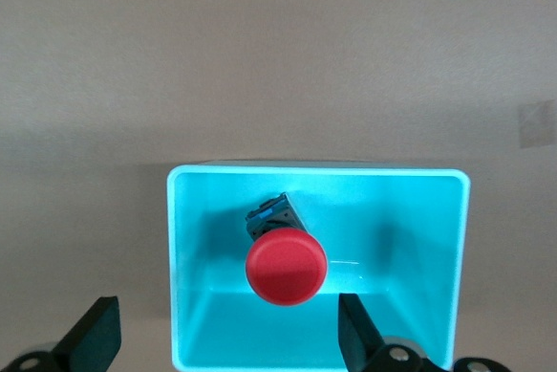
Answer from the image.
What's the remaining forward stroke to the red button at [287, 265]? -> About 0.7cm.
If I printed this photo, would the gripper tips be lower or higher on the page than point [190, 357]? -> Higher.
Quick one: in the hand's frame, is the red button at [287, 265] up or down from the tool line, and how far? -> 1.5cm up.
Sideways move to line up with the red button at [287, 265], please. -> 2.5cm to the right.
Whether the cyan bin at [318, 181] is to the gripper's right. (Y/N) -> Y.
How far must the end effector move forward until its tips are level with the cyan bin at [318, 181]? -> About 8.6cm.
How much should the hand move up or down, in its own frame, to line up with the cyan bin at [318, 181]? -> 4.3cm up.
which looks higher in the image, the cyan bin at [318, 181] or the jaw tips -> The cyan bin at [318, 181].
